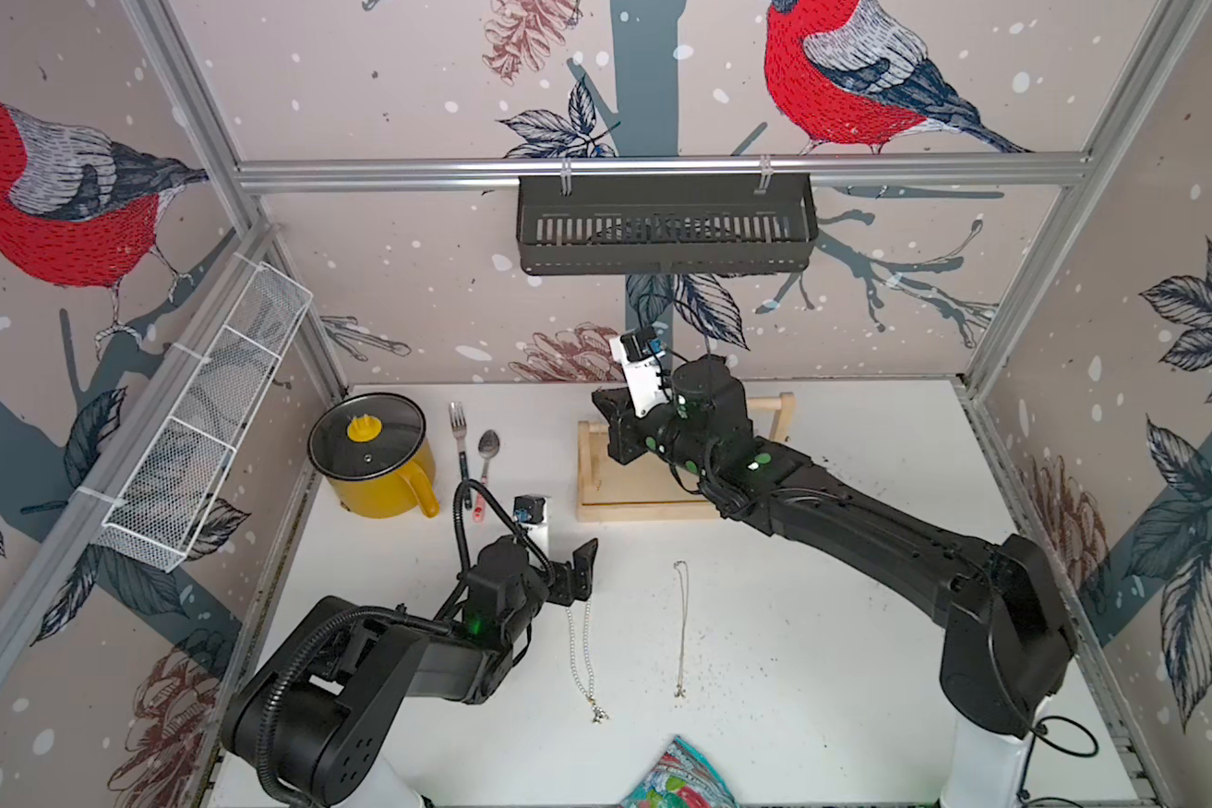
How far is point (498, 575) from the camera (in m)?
0.713
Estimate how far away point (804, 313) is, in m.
1.170
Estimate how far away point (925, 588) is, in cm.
50.9
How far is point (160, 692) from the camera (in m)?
0.816
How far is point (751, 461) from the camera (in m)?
0.646
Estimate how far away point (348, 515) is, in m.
1.052
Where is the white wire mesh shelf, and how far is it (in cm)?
(156, 520), 73.3 cm
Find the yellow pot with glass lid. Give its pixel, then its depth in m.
(378, 453), 0.976 m
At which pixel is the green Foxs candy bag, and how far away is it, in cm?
(685, 790), 76.2 cm
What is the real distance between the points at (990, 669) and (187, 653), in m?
0.918
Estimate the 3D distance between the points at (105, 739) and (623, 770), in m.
0.576
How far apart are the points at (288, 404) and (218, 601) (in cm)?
34.8
